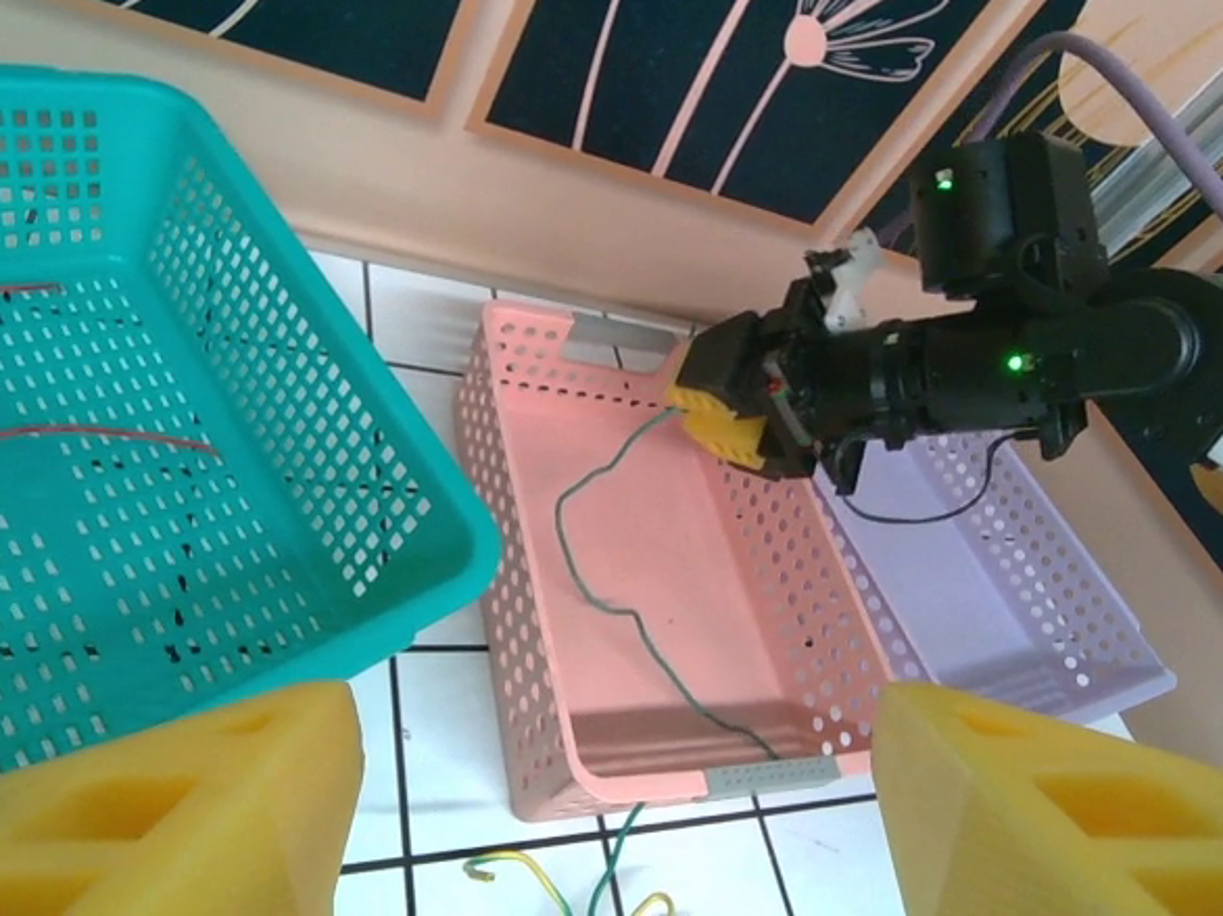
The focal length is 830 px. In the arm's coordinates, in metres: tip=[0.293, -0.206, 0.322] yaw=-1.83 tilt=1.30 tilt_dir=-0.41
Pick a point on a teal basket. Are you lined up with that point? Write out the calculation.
Teal basket: at (134, 583)
Where the gripper would land if it went straight down: below the image
Gap right in the image: about -0.088 m
Gap up in the image: about 0.175 m
Image right, in the arm's axes = (cos(yaw), sin(yaw)) = (cos(-1.83), sin(-1.83)) = (-0.256, -0.967)
Image up, in the arm's axes = (-sin(yaw), cos(yaw)) = (0.967, -0.256)
Move = gap right * image right + gap up * image up = -0.088 * (-0.256, -0.967) + 0.175 * (0.967, -0.256) = (0.192, 0.040) m
Goal = tip + move = (0.293, -0.206) + (0.192, 0.040) = (0.485, -0.166) m
Length of the move = sqrt(0.192^2 + 0.040^2) = 0.196 m
Lined up (within 0.02 m)? 0.196 >= 0.02, so no
